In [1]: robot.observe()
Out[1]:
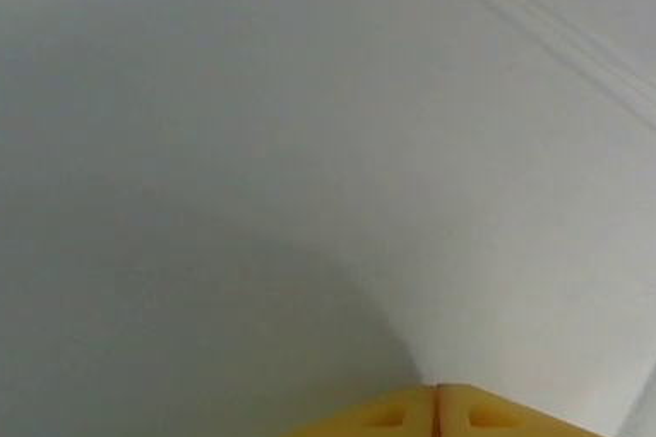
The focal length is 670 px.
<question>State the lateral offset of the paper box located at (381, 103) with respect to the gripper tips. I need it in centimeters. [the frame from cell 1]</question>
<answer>Left 0.7 centimeters</answer>
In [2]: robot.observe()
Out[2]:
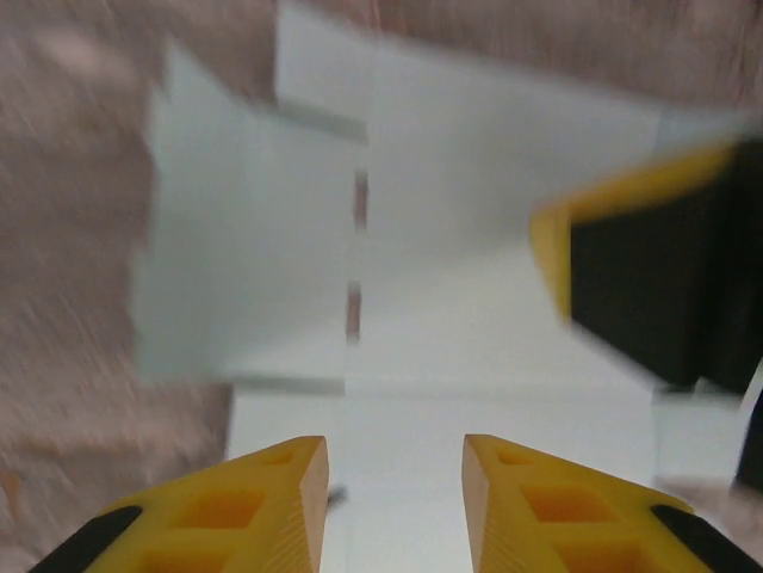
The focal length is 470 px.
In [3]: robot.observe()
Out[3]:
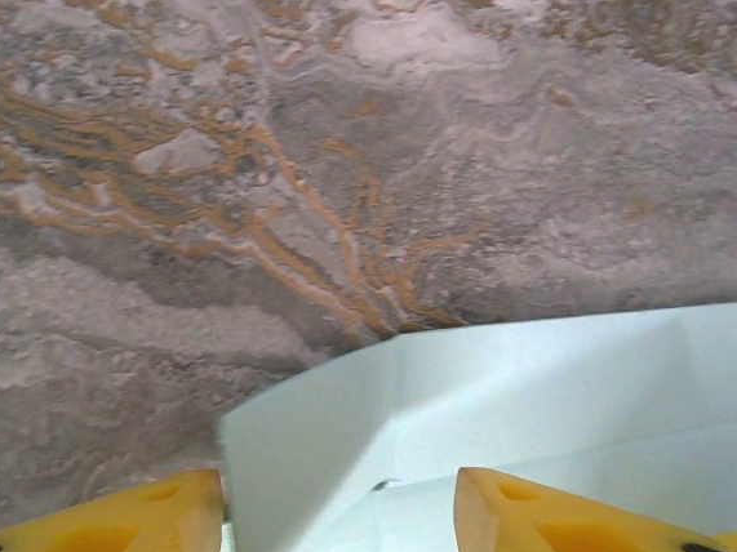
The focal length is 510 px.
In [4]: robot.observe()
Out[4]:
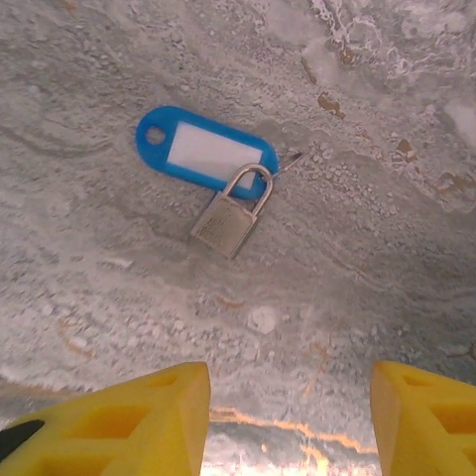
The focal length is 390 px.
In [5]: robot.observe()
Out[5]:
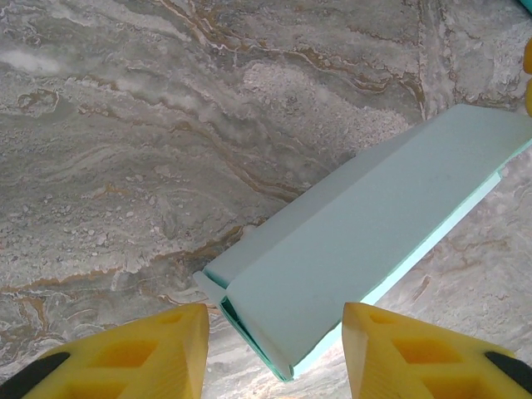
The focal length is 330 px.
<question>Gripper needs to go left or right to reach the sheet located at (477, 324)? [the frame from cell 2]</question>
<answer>Right</answer>
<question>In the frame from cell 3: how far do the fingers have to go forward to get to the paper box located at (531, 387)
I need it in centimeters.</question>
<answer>4.0 centimeters</answer>
